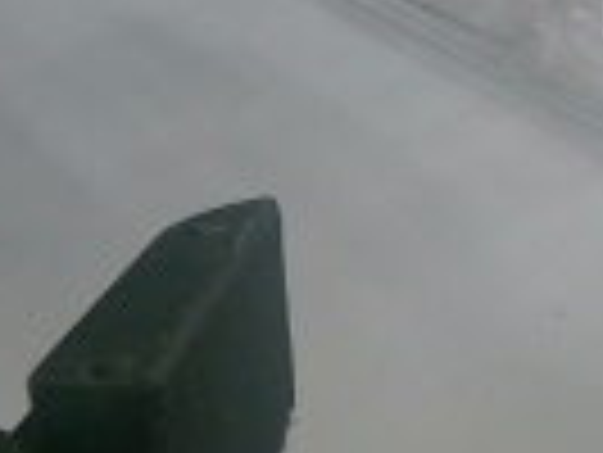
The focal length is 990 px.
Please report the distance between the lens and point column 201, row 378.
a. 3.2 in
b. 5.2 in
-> a
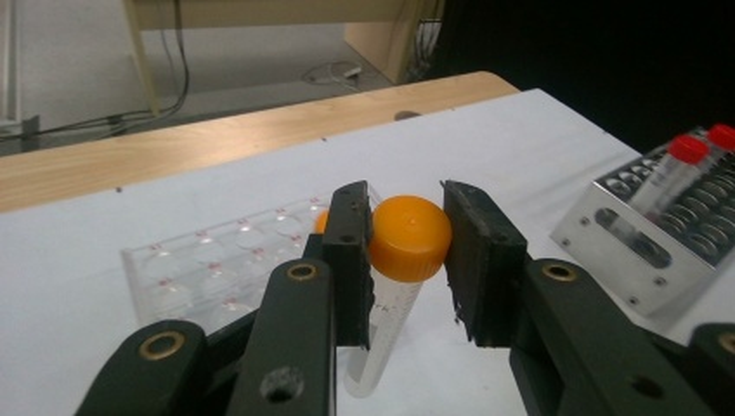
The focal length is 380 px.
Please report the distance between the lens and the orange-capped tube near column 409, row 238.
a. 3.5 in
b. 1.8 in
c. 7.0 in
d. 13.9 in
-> a
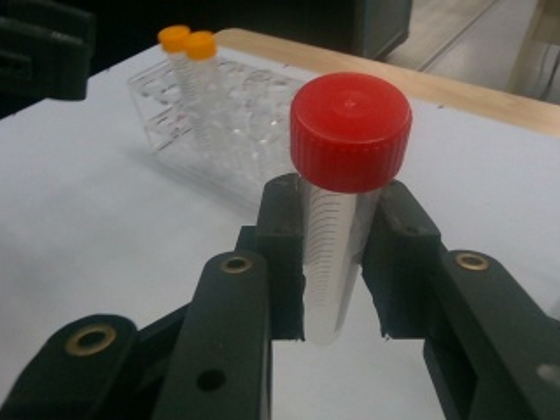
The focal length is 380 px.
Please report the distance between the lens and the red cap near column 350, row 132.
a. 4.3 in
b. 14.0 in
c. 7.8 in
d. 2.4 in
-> d
